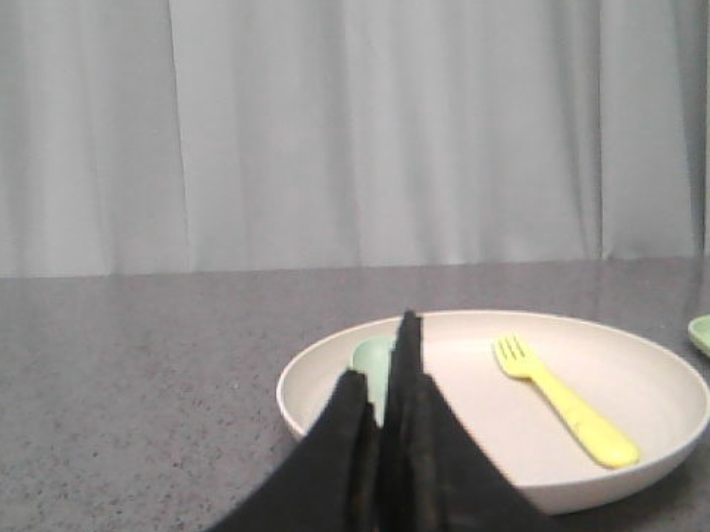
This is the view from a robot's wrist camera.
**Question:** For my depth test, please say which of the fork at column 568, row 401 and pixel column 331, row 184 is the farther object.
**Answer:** Pixel column 331, row 184.

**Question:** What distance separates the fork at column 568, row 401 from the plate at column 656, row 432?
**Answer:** Around 0.048 metres.

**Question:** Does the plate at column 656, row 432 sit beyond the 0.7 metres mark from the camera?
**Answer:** Nope.

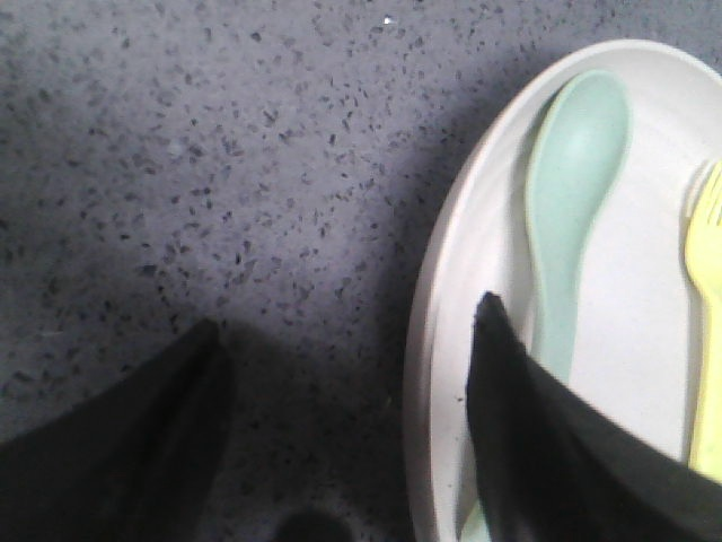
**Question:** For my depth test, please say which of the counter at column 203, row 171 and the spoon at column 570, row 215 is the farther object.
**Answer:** The spoon.

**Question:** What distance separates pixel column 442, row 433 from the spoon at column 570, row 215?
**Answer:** Around 0.080 metres.

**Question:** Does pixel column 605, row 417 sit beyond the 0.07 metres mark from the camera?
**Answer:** Yep.

